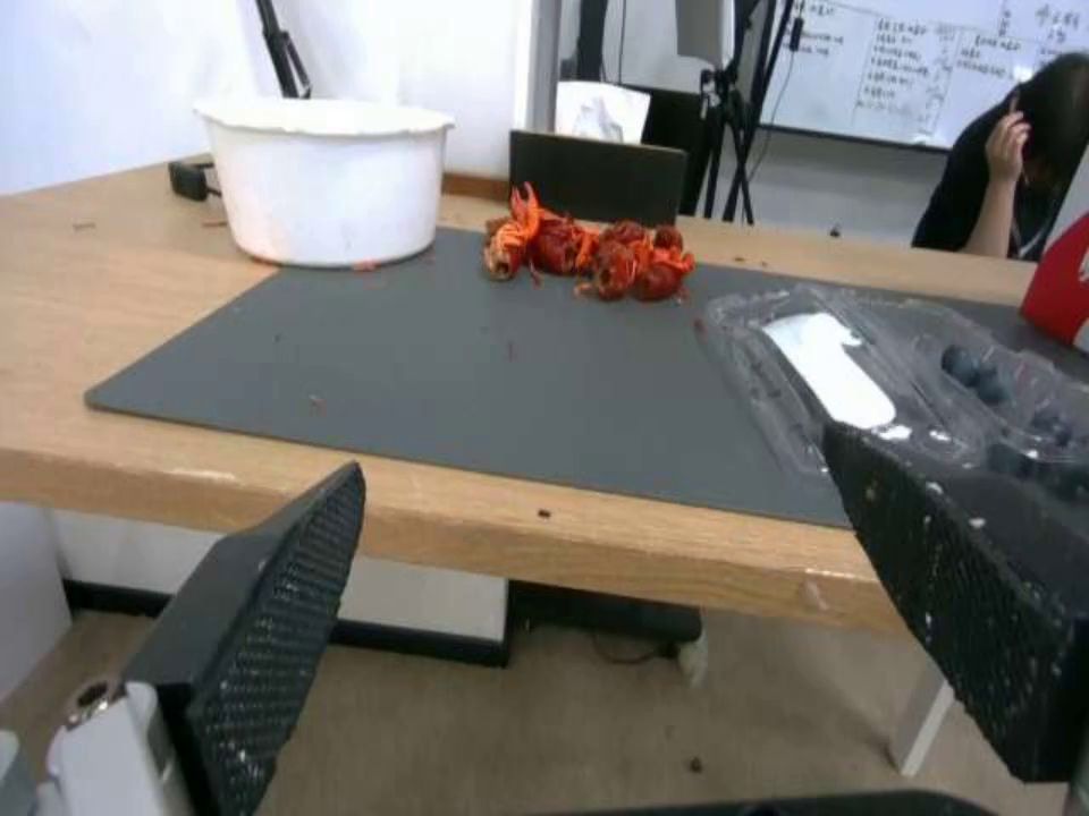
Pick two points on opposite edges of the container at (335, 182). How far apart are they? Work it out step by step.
Physical size ≈ 18.5 cm
Edge pixels: (219, 179), (440, 186)
Size in pixels = √((440 − 219)² + (186 − 179)²) = 221 px
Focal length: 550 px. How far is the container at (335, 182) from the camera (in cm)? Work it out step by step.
Distance = focal length × physical size ÷ size in pixels = 550 × 18.5 ÷ 221 = 46.0 cm
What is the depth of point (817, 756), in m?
1.110
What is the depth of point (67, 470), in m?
0.252
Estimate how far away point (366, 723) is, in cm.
108.1
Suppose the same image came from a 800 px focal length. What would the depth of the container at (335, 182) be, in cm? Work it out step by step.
Distance = focal length × physical size ÷ size in pixels = 800 × 18.5 ÷ 221 = 67.0 cm
